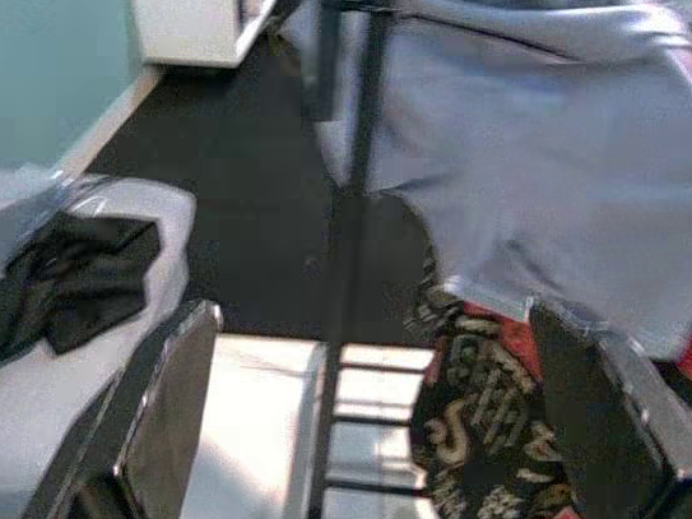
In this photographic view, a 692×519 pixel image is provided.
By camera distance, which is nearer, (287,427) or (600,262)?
(600,262)

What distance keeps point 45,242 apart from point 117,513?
0.679 m

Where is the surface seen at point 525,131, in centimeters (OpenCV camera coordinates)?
(10.5, -7.5, 30.5)

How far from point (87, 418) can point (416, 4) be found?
0.289m

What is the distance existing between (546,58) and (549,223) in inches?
3.80

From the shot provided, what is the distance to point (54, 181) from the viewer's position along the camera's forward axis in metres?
0.826

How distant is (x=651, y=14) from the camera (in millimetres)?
245

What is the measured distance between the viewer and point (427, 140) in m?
0.352

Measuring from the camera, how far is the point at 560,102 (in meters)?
0.286

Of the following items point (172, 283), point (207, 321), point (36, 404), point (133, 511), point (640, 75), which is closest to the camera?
point (133, 511)

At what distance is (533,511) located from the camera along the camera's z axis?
571 millimetres

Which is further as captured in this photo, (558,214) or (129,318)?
(129,318)

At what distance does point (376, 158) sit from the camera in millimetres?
387

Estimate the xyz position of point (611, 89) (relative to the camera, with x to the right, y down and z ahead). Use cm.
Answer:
(13.7, -8.7, 26.7)

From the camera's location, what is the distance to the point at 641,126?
0.869 feet

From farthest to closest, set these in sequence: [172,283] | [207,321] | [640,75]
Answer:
[172,283] > [640,75] > [207,321]

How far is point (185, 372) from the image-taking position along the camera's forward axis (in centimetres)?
8.8

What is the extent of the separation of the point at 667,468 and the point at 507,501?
0.603 meters

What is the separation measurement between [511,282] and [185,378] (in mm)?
302

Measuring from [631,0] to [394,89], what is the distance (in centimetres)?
14.4

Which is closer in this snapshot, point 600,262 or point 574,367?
point 574,367

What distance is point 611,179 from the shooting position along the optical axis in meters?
0.285

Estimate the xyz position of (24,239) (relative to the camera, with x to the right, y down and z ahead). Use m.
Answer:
(-0.396, -0.025, 0.639)
